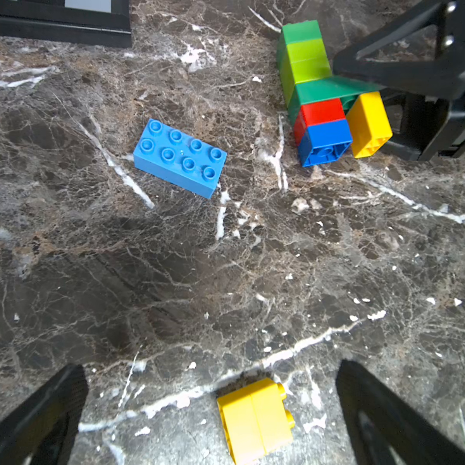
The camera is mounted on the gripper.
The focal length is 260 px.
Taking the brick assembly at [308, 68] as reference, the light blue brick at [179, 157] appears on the left side in the photo.
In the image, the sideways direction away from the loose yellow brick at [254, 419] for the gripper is left.
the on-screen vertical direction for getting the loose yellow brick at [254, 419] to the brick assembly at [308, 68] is up
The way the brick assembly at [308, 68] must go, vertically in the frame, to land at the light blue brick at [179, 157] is down.
